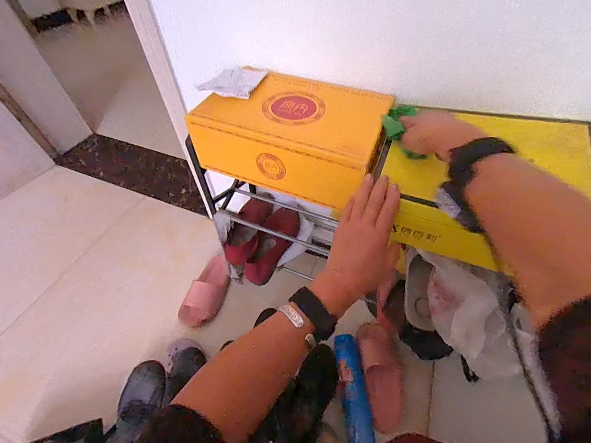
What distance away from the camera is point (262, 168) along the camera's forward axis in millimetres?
478

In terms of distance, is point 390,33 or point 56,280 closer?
point 390,33

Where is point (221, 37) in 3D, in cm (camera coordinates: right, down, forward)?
(-18.8, -46.7, 70.6)

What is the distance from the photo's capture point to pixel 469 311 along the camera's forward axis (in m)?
0.474

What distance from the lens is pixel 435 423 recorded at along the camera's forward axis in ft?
2.327

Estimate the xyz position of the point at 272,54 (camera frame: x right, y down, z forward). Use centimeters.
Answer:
(-6.4, -47.2, 78.6)

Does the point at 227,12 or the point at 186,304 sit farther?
the point at 186,304

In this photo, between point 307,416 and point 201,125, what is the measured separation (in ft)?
2.332

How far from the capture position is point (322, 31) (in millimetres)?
772

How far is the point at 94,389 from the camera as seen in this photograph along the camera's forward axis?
778mm

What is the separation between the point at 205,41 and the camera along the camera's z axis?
68.8cm

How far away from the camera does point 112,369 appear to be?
81.6cm

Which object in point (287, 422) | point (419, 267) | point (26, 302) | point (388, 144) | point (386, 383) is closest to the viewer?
point (388, 144)

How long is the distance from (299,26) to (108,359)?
1.112 meters

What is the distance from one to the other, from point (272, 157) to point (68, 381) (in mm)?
877

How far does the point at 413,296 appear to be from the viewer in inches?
21.44

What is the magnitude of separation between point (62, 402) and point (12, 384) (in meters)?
0.143

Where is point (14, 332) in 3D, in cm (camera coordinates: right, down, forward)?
(-84.1, 33.2, 83.2)

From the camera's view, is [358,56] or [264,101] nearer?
[264,101]

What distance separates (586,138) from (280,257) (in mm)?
627

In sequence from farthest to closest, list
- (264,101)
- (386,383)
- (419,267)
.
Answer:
(386,383), (419,267), (264,101)

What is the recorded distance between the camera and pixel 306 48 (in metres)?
0.787

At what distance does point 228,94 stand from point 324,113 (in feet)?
0.560
